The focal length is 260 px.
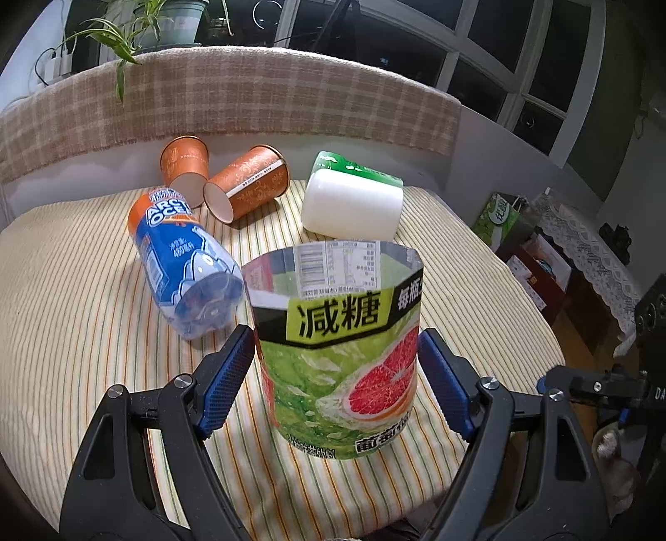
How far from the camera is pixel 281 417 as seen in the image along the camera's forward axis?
97mm

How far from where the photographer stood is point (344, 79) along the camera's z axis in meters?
0.32

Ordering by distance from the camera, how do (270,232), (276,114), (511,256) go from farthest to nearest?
(511,256)
(276,114)
(270,232)

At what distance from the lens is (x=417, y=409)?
0.17m

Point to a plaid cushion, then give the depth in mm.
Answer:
(250,96), 296 mm

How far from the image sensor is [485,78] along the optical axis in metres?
1.11

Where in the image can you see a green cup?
[354, 169]

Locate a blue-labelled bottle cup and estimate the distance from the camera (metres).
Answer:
[183, 266], 0.137 metres

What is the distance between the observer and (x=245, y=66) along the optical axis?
0.26m

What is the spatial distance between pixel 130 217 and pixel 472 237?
462 millimetres

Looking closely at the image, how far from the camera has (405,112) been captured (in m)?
0.40

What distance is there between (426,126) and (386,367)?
1.594 ft

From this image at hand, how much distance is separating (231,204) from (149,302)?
0.13 meters

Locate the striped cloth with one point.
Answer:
(83,333)

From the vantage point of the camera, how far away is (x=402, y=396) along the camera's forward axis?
97 mm

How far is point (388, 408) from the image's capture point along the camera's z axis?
0.09 metres

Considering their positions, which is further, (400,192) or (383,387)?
(400,192)

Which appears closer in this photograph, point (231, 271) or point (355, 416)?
point (355, 416)

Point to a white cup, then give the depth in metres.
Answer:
[354,206], 0.250 metres

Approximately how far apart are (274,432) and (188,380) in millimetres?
95

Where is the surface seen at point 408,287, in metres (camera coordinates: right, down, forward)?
(0.027, 0.009, 0.091)

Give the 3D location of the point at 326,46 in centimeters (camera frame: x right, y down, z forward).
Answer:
(-1.3, -41.9, 36.4)
